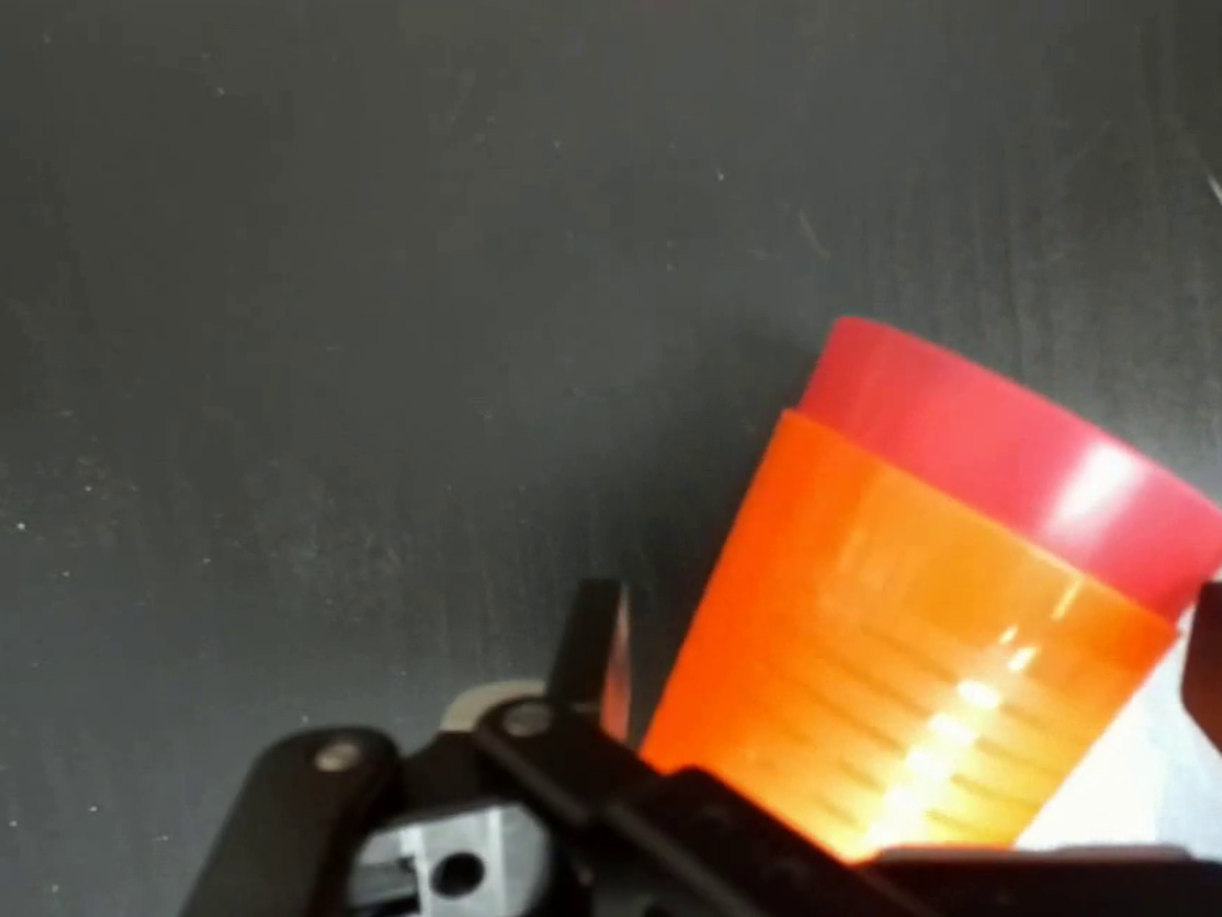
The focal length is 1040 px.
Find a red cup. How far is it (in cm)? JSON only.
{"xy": [1041, 469], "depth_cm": 13.7}
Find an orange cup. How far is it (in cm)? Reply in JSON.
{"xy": [914, 625], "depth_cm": 14.1}
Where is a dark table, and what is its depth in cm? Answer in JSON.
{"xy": [220, 355], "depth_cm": 21.7}
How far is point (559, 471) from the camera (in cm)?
21.8
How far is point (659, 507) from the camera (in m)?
0.218
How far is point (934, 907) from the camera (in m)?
0.086
